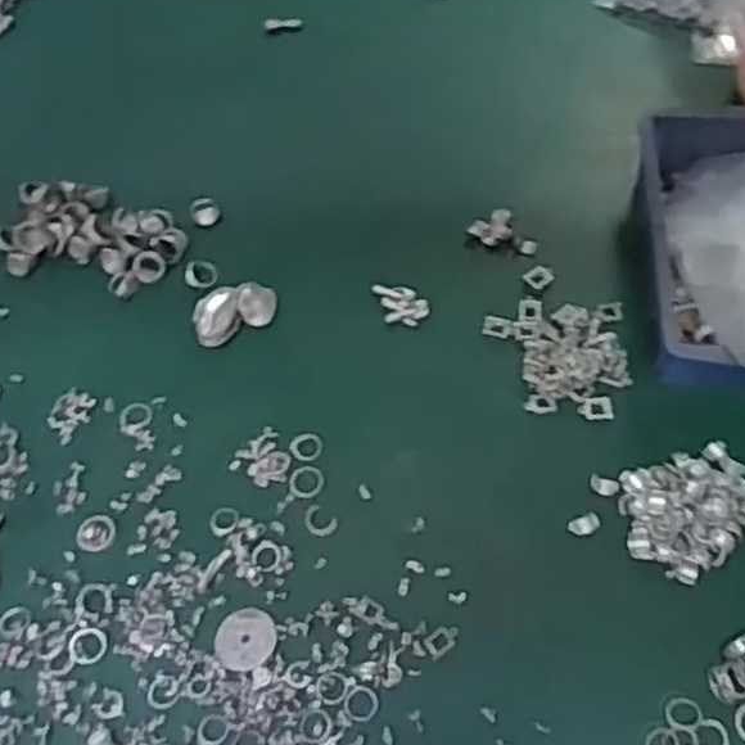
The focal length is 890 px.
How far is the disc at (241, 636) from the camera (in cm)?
61.5
